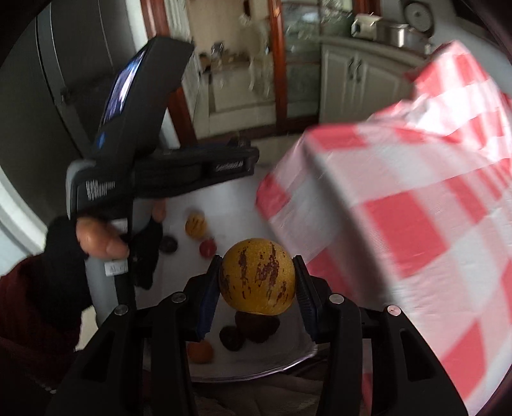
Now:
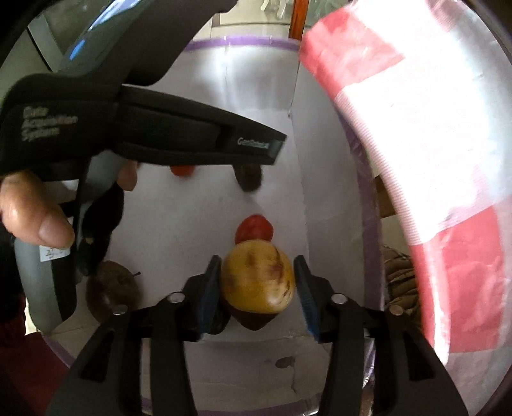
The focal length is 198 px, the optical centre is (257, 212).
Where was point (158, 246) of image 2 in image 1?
hidden
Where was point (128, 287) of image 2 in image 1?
hidden
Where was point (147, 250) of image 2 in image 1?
hidden
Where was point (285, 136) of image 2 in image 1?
moved
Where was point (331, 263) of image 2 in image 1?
hidden
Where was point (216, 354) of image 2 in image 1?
[234, 364]
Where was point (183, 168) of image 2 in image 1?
[206, 250]
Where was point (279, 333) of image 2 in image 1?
[276, 347]
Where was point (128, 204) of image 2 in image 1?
[170, 273]
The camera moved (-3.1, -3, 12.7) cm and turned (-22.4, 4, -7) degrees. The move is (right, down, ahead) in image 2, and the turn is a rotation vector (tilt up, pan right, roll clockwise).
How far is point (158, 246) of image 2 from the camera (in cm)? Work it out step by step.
Match in image 1: hidden, so can't triangulate
Depth ≈ 19.6 cm
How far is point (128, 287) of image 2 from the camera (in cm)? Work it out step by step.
Match in image 1: hidden, so can't triangulate
Depth ≈ 15.7 cm
